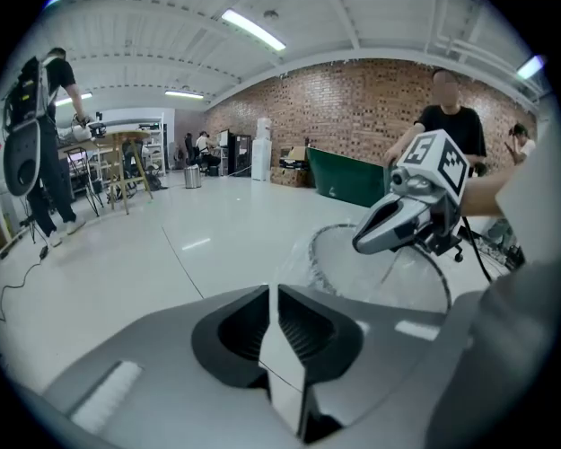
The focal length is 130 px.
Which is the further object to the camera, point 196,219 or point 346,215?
point 346,215

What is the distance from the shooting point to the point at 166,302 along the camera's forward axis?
303 mm

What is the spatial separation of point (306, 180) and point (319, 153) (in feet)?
2.623

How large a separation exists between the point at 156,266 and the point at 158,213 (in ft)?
2.383

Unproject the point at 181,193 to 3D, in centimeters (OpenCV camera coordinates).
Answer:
(-125.8, -39.5, 147.2)

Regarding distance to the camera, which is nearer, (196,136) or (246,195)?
(246,195)

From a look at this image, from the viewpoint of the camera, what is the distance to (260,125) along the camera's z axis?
2.327 metres

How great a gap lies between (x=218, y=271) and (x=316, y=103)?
290.1 centimetres

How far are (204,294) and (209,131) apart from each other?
219.36 inches

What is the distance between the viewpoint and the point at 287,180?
7.597 feet

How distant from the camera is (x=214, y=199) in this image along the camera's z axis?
1290 mm

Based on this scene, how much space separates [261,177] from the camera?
2.669 m

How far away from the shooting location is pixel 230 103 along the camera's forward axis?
304.1 centimetres

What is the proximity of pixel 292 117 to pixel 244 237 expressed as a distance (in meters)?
2.724

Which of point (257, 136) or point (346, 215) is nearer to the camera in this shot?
point (346, 215)

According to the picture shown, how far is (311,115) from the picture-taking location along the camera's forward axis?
2.056 metres

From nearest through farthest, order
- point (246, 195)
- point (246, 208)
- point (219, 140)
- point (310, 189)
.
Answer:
point (246, 208) < point (246, 195) < point (310, 189) < point (219, 140)

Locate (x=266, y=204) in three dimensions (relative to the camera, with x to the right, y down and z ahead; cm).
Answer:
(-13.6, -19.1, 126.5)

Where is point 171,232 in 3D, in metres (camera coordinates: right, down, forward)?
(-0.632, 0.047, 0.661)

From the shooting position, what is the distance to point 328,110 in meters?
1.861

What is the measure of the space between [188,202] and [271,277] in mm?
1182

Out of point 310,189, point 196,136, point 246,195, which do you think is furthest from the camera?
point 196,136

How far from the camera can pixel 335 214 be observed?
3.922 ft
